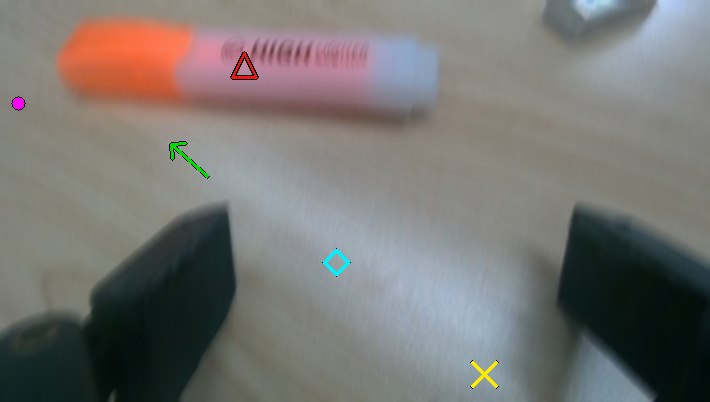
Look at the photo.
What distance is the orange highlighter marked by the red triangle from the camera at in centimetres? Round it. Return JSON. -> {"result_cm": 12}
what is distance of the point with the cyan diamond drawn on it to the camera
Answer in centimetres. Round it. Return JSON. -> {"result_cm": 10}
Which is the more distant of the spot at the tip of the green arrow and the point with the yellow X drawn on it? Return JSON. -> {"result": "spot at the tip of the green arrow"}
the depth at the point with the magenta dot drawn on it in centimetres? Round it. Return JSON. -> {"result_cm": 13}
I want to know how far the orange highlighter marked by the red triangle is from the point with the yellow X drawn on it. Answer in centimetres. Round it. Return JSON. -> {"result_cm": 11}
